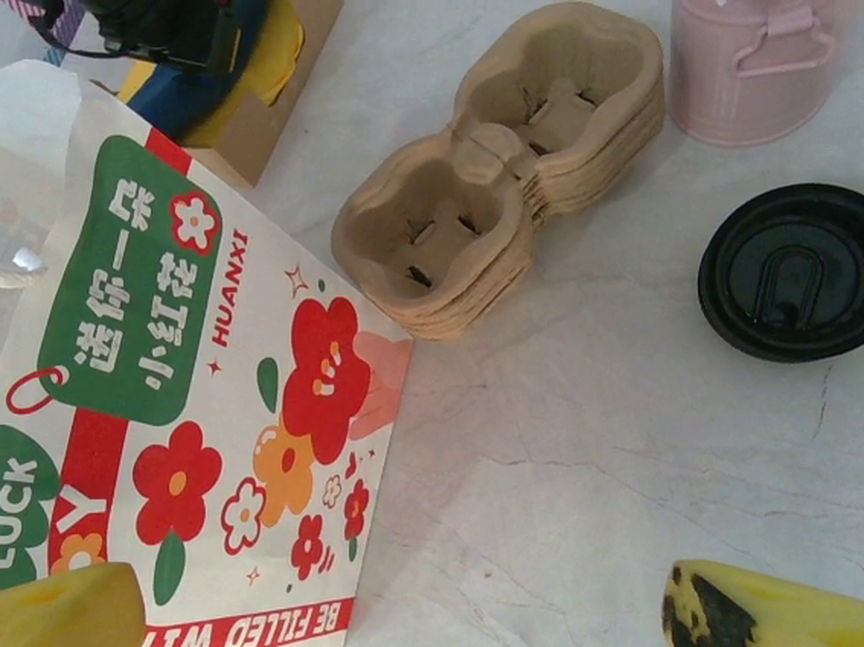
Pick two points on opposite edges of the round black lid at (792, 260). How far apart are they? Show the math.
Actual size ~ 9.1 cm
Edges: (792, 184), (792, 361)
Size in pixels = 361 - 184 = 177 px
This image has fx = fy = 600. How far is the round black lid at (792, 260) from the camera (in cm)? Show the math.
Depth = focal length * actual size / size in pixels = 600 * 9.1 / 177 = 30.8 cm
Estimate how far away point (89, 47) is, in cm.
71.2
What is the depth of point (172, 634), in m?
0.232
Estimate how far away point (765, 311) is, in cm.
31.7
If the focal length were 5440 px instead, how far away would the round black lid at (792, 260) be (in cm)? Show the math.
Depth = focal length * actual size / size in pixels = 5440 * 9.1 / 177 = 279.7 cm
